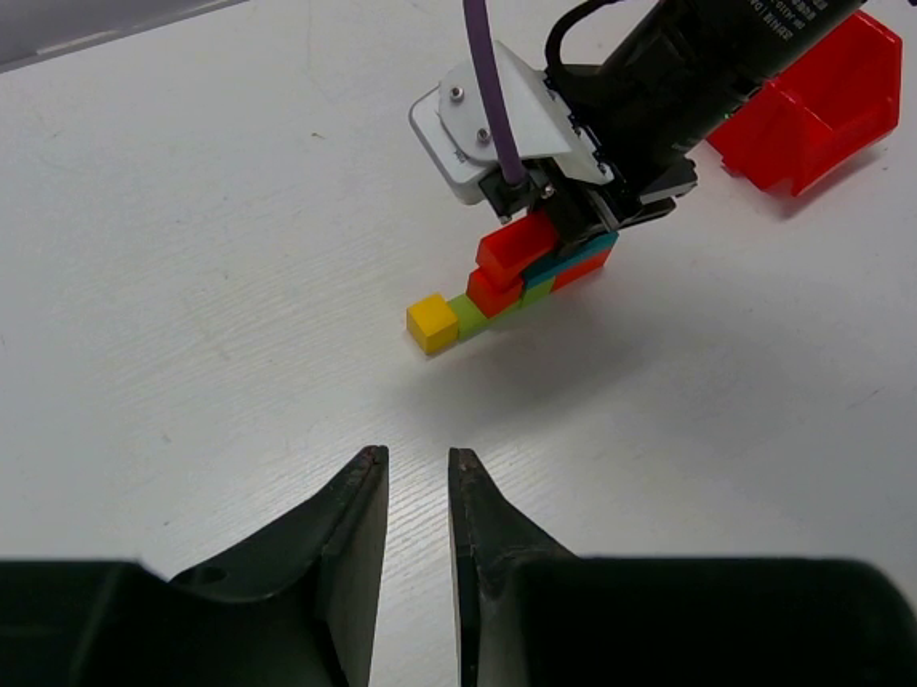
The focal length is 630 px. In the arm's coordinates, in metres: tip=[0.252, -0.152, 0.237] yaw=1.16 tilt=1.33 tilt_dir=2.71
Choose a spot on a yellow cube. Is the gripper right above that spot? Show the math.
Yellow cube: pixel (431, 321)
Where the gripper would land: (397, 592)
Error right in the image ≈ 0.015 m
Error up in the image ≈ 0.163 m
Image right, in the arm's axes = (cos(yaw), sin(yaw)) = (cos(1.16), sin(1.16)) = (0.399, 0.917)
Image up, in the arm's axes = (-sin(yaw), cos(yaw)) = (-0.917, 0.399)
Move = error right × image right + error up × image up = 0.015 × (0.399, 0.917) + 0.163 × (-0.917, 0.399) = (-0.143, 0.079) m
Target = tip + move = (0.252, -0.152) + (-0.143, 0.079) = (0.109, -0.073) m
Distance to move = √((-0.143)² + 0.079²) = 0.163 m
Lined up (within 0.02 m)? 0.163 ≥ 0.02, so no
